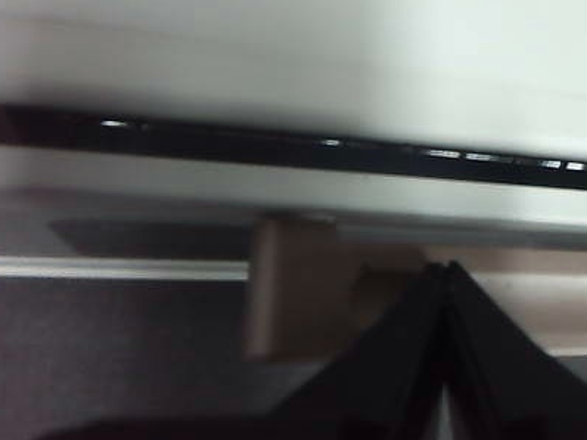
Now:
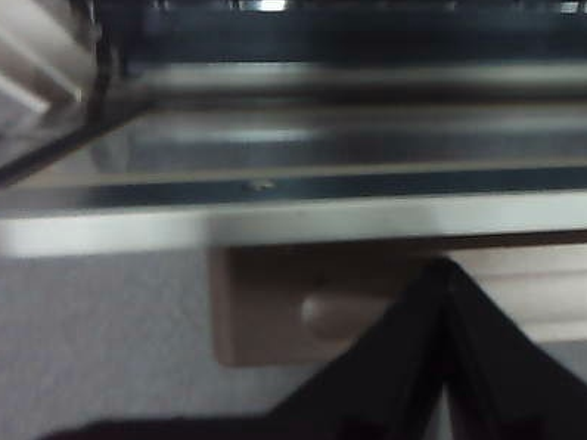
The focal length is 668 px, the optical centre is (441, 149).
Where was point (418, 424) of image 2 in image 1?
on the gripper
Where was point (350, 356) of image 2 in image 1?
on the gripper
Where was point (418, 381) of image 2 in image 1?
on the gripper
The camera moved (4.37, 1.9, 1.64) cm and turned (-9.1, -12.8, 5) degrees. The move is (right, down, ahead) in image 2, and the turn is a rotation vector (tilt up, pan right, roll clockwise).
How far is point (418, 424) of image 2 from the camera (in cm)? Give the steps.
Match in image 1: it moves with the camera, so can't triangulate
Estimated depth ≈ 9.5 cm
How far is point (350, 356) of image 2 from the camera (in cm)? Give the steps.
Match in image 1: it moves with the camera, so can't triangulate
Estimated depth ≈ 9.3 cm
